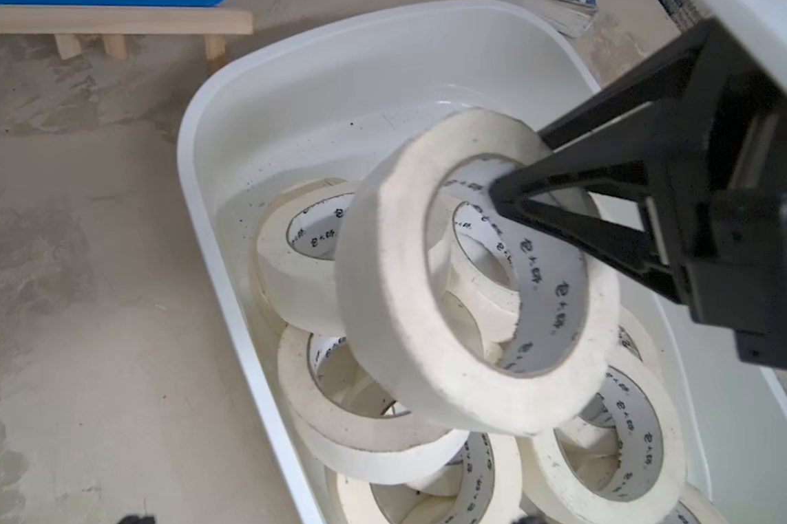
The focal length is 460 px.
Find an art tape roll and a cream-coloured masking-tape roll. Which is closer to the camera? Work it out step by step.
Art tape roll: pixel (520, 397), depth ≈ 16.1 cm
Cream-coloured masking-tape roll: pixel (621, 505), depth ≈ 27.2 cm
Depths: 16.1 < 27.2
Closer: art tape roll
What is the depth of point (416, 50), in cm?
35.8
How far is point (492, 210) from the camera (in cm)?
21.2
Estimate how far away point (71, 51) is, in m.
0.32
